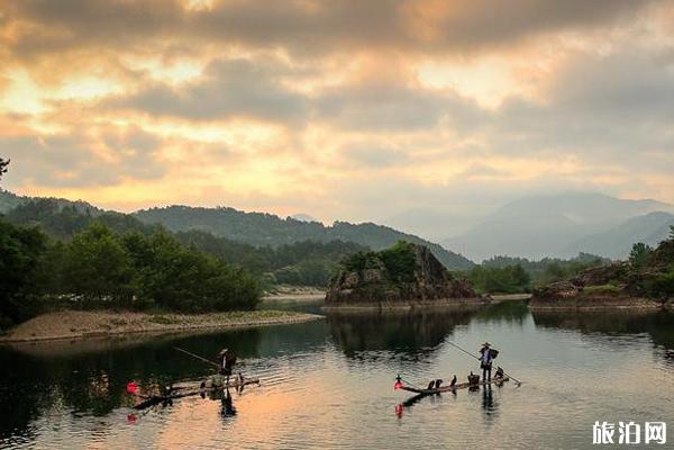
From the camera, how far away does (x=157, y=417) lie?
4500 cm

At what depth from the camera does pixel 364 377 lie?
204ft

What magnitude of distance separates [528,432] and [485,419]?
14.4 ft

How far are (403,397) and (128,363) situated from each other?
3453 centimetres

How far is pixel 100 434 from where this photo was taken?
40.2m

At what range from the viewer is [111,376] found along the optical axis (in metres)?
62.5

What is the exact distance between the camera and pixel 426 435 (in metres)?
39.0

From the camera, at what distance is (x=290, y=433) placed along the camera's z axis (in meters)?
40.2

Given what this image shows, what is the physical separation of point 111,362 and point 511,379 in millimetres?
42647

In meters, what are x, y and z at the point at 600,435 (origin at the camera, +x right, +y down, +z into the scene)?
(15.44, 12.34, 38.16)

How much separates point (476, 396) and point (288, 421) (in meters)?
16.1

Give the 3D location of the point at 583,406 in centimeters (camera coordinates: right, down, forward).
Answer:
(1743, 1282, 4603)

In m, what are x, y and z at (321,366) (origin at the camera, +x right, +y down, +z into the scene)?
(-1.66, 15.45, 71.38)

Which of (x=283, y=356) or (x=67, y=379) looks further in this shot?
(x=283, y=356)

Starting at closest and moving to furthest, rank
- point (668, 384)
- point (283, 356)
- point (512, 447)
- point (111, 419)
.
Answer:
point (512, 447) < point (111, 419) < point (668, 384) < point (283, 356)

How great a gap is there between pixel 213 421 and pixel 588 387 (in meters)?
30.3

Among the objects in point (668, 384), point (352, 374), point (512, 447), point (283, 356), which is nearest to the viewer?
point (512, 447)

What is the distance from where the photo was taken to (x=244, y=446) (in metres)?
37.5

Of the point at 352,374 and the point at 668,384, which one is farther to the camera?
the point at 352,374

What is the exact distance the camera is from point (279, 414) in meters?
46.0

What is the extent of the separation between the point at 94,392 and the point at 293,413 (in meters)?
19.1

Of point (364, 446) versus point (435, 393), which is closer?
point (364, 446)

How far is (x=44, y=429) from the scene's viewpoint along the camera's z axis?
41469 mm
